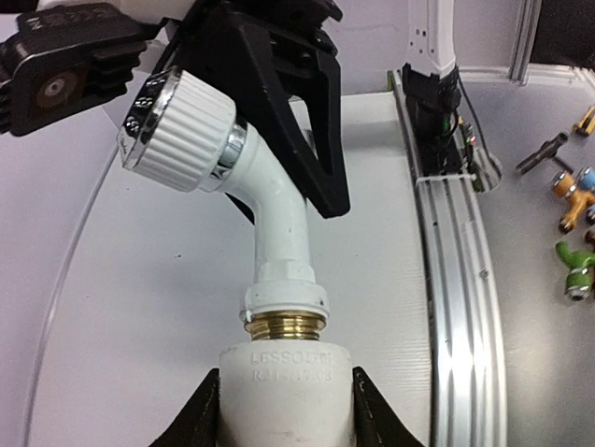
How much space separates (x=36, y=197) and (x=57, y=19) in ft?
2.28

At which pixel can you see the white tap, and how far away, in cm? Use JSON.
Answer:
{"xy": [279, 219], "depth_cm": 10.0}

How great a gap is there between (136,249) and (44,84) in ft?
1.80

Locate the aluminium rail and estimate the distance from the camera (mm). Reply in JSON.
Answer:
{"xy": [457, 280], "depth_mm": 391}

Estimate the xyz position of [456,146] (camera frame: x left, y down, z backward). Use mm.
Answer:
(-274, -131, -492)

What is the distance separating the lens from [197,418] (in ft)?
0.22

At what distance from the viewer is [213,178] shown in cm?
9.7

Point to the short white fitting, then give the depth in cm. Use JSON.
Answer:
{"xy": [287, 392], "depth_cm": 6.6}

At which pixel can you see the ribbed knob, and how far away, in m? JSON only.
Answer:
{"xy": [181, 125], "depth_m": 0.084}

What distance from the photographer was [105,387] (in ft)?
1.38

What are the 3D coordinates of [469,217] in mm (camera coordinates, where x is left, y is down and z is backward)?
(-258, -8, -431)

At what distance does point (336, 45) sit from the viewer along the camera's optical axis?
22.62 inches

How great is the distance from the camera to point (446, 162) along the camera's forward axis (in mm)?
482

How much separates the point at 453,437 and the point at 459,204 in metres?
0.33

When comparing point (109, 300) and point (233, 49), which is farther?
point (109, 300)

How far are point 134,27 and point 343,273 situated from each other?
0.41m

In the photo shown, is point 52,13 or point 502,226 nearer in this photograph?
point 52,13

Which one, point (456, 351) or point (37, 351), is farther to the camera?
point (37, 351)

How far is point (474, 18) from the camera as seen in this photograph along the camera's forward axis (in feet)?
1.57

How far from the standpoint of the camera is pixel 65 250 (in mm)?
612

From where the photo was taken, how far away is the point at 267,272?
0.09 m
